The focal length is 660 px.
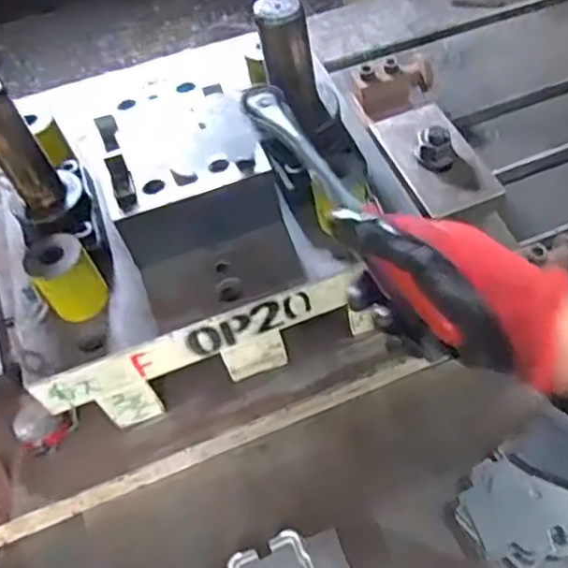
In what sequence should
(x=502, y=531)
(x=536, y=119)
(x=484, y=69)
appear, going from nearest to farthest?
1. (x=502, y=531)
2. (x=536, y=119)
3. (x=484, y=69)

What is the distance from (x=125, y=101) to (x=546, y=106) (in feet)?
1.589

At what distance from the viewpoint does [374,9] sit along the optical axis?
1.031 meters

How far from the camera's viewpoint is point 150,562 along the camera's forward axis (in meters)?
0.552

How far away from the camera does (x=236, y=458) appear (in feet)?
1.897

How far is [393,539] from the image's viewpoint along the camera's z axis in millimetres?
517

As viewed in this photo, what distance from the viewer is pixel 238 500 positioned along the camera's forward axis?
0.563 metres

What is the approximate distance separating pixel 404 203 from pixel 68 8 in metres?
2.028

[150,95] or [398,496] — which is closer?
[398,496]

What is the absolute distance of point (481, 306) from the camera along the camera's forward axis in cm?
32.8

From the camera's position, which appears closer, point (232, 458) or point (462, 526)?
point (462, 526)

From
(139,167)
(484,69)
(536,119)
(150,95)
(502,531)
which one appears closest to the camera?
(502,531)

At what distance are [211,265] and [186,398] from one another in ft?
0.400

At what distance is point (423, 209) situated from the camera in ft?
2.117

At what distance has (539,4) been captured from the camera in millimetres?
1060

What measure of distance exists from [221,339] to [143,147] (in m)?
0.169

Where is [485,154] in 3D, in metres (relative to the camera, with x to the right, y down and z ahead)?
(0.255, -0.164, 0.805)

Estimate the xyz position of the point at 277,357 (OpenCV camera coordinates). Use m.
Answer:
(-0.004, 0.064, 0.579)

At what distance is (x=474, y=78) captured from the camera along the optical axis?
874mm

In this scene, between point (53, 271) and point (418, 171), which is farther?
point (418, 171)

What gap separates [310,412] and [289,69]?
0.948 feet

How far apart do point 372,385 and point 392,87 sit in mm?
411

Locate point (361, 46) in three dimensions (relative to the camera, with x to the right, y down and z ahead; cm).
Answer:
(11.8, -35.6, 97.5)
